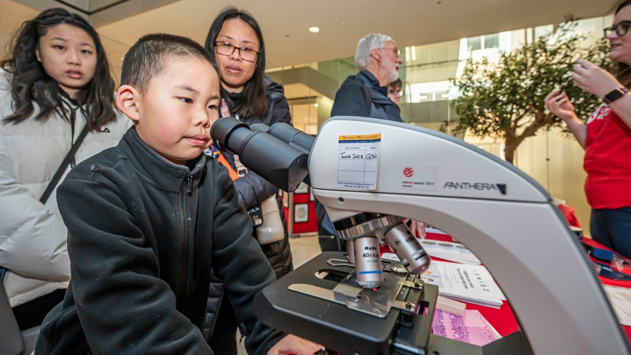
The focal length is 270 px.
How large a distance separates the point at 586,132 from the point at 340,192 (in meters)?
1.62

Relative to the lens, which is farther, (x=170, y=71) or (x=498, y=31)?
(x=498, y=31)

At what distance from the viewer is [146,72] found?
519 mm

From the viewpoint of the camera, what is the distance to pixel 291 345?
1.54 ft

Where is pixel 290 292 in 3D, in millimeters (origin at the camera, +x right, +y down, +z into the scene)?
(-34, 157, 365)

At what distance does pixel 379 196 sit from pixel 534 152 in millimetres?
3805

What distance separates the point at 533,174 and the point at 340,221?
3801mm

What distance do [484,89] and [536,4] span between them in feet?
3.37

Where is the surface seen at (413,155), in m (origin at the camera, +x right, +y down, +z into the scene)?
(0.11, -0.02, 0.30)

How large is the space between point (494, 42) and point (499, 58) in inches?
56.1

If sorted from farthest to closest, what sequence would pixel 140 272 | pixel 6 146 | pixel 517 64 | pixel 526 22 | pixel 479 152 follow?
pixel 526 22
pixel 517 64
pixel 6 146
pixel 140 272
pixel 479 152

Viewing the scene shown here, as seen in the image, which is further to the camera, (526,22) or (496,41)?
(496,41)

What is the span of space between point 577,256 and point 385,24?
9.39 ft

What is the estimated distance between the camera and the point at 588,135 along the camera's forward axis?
1179mm

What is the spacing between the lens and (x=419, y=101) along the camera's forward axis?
3.56 metres

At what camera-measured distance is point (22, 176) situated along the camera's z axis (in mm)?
735

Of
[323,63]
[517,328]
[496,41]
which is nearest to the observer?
[517,328]

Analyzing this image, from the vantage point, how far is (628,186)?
96cm

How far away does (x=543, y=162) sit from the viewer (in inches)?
123

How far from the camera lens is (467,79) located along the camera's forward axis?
2156 millimetres

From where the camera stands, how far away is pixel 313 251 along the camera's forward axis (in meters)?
3.40

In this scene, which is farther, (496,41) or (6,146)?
(496,41)

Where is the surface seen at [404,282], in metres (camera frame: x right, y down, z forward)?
(0.13, 0.16, 0.40)
